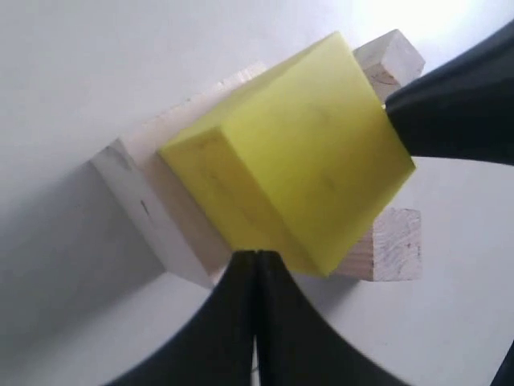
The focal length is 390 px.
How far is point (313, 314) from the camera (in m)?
0.082
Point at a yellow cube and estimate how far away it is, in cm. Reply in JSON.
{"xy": [293, 164], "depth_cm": 12.3}
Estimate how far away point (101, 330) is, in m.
0.218
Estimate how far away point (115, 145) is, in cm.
16.4
